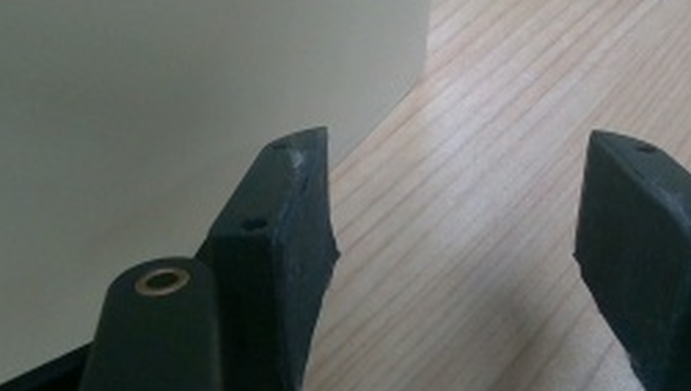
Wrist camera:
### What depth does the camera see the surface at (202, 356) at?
5.8 centimetres

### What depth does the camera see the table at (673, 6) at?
15.5 centimetres

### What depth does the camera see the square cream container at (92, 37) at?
7.0 centimetres

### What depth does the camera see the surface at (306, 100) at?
11.2 centimetres

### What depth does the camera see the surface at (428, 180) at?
13.4 centimetres

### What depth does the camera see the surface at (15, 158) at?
7.2 centimetres

